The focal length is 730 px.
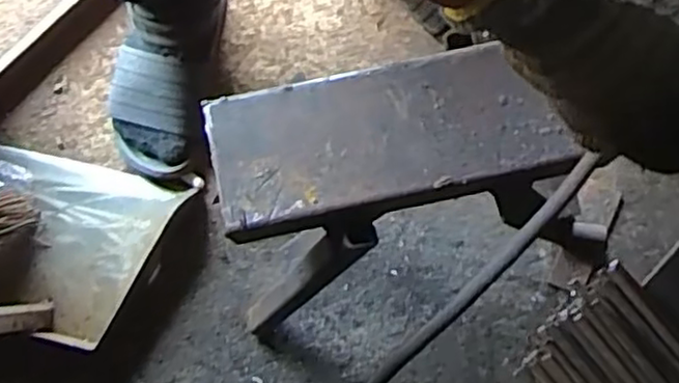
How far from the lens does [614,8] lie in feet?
0.99

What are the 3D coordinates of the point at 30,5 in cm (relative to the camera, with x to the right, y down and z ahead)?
(-35.8, -21.5, 85.7)

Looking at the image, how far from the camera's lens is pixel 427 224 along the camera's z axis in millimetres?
789

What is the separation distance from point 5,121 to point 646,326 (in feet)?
2.31

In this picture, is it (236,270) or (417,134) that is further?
(236,270)

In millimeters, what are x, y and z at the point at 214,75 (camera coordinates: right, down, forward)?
(-139, -129, 815)

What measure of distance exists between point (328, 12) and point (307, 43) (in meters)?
0.04

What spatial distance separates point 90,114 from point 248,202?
0.40 m

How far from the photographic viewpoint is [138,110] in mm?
776

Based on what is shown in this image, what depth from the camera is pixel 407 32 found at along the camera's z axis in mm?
831

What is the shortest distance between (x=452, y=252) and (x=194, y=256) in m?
0.28

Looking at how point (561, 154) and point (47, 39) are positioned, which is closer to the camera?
point (561, 154)

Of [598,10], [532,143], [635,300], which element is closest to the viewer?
[598,10]

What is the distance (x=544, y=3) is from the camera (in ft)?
1.00

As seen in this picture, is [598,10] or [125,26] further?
[125,26]

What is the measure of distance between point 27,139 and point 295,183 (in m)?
0.44

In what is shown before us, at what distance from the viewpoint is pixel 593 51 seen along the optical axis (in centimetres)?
31.2

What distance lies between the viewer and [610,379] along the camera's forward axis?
346 millimetres

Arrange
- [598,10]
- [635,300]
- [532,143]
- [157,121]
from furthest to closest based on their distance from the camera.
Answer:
[157,121]
[532,143]
[635,300]
[598,10]

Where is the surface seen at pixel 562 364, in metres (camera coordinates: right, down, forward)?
(0.106, 0.082, 0.346)

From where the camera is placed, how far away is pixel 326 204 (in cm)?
50.1

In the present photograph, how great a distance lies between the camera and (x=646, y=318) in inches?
14.17

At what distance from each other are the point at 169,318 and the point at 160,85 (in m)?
0.24
